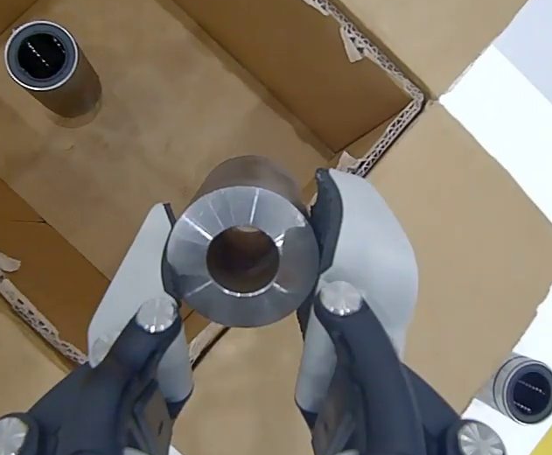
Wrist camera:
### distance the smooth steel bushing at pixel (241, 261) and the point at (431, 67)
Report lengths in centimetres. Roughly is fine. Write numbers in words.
Eighteen centimetres

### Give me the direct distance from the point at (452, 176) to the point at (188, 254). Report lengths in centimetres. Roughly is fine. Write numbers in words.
Eighteen centimetres

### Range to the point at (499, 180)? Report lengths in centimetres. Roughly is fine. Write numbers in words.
Twenty-four centimetres

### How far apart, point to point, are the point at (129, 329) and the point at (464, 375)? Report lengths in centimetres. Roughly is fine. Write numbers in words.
Twenty centimetres

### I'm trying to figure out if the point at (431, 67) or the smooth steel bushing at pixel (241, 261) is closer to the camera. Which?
The smooth steel bushing at pixel (241, 261)

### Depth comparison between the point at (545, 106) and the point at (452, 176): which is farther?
The point at (545, 106)

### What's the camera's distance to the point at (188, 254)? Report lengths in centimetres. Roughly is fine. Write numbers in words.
Ten centimetres

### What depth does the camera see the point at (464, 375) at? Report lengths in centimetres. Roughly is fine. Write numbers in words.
Twenty-three centimetres

